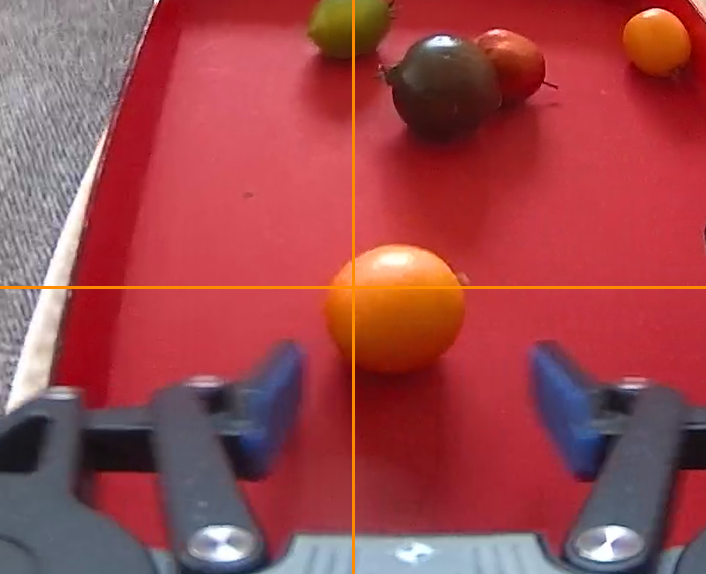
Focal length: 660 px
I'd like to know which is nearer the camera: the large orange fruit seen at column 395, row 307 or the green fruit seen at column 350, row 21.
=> The large orange fruit.
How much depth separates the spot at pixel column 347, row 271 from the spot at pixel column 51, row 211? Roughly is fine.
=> Approximately 0.04 m.
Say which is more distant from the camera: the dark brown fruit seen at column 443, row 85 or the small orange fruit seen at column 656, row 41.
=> The small orange fruit.
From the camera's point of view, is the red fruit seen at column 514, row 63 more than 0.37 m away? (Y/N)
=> N.
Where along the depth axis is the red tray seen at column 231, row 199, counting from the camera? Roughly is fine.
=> Approximately 0.21 m.
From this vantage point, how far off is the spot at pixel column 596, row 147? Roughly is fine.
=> Approximately 0.24 m.
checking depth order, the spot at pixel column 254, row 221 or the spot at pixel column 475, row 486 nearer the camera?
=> The spot at pixel column 475, row 486.
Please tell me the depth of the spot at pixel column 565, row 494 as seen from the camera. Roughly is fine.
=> Approximately 0.17 m.
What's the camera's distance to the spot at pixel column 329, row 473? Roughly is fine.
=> Approximately 0.17 m.
